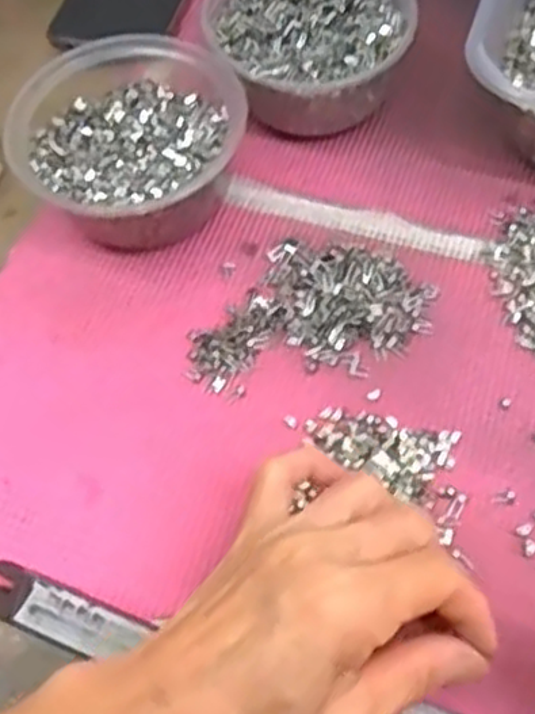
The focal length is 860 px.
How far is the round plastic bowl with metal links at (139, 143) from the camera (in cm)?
45.2
